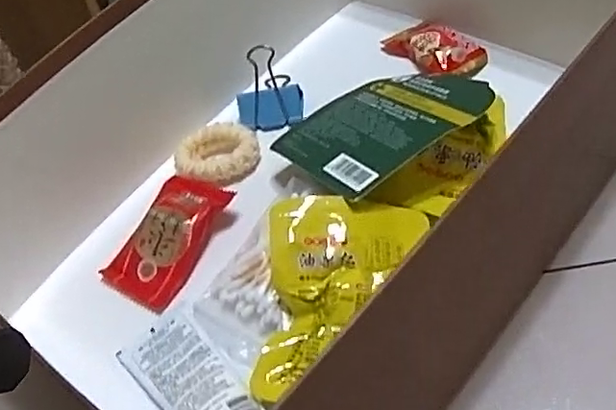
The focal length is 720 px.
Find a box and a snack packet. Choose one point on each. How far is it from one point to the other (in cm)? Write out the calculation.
Box: pixel (35, 197), depth ~ 36.4 cm
Snack packet: pixel (157, 262), depth ~ 38.0 cm
Difference in the image plane ~ 7.9 cm
Depth difference = 38.0 - 36.4 = 1.6 cm
Straight-line distance = sqrt(difference in the image plane**2 + depth difference**2) = sqrt(7.9**2 + 1.6**2) = 8.1 cm
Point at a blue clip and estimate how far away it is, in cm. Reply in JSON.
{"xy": [280, 106], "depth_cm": 43.6}
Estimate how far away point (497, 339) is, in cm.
33.7
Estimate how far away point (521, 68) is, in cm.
44.3
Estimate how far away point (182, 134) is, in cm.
43.9
